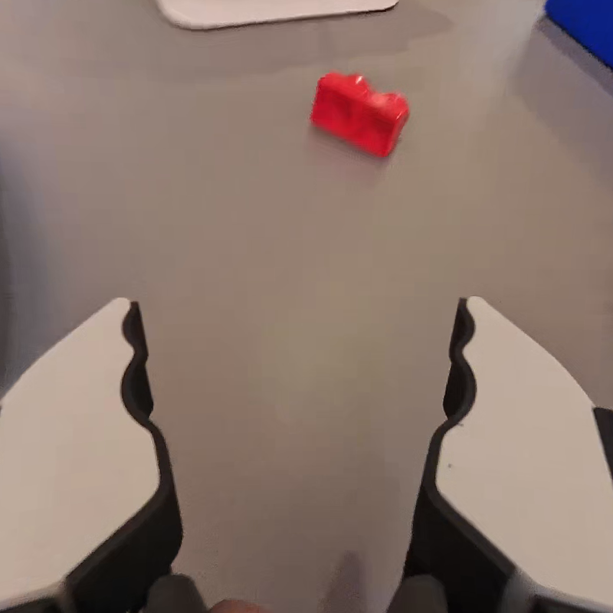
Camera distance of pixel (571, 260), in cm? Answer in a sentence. The distance between the camera and pixel (571, 260) comes out to 31.5 cm.
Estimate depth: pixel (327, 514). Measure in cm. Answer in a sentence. The estimated depth of pixel (327, 514) from the camera is 20.8 cm.
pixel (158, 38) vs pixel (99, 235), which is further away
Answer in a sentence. Comparing how far pixel (158, 38) and pixel (99, 235) are from the camera, the farther is pixel (158, 38).
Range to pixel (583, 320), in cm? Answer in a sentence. Judging by eye, pixel (583, 320) is 28.9 cm from the camera.
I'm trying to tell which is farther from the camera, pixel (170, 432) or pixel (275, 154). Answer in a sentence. Between pixel (170, 432) and pixel (275, 154), the one lying at greater depth is pixel (275, 154).
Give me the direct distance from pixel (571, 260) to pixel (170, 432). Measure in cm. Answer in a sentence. A straight line from pixel (571, 260) to pixel (170, 432) would be 27.2 cm long.
